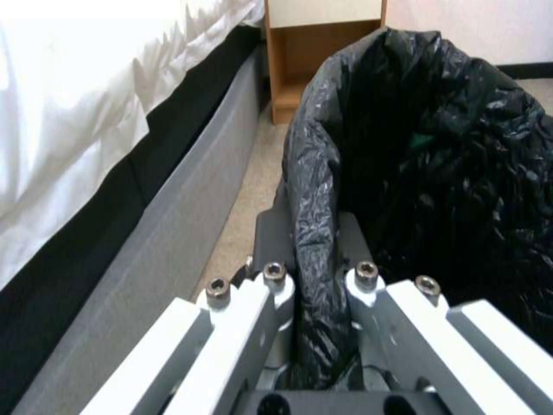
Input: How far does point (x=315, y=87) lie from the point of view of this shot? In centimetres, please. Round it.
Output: 14 centimetres.
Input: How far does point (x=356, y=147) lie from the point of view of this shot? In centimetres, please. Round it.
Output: 17 centimetres.
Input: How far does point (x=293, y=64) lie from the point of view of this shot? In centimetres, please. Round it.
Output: 133 centimetres.
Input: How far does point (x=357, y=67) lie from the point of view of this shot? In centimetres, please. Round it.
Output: 14 centimetres.
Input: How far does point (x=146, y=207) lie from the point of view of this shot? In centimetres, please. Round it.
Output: 51 centimetres.
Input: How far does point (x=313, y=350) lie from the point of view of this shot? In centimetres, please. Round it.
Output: 9 centimetres.
